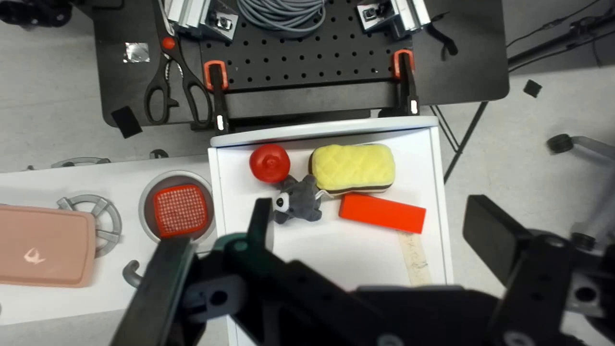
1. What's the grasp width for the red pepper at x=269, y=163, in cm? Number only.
3.9
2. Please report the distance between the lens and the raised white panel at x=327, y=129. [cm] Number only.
33.6
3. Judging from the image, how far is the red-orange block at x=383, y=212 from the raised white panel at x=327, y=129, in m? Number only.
0.114
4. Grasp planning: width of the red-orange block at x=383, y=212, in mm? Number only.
29
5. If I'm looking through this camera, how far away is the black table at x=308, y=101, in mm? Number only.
516
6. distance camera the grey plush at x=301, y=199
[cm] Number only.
33.4
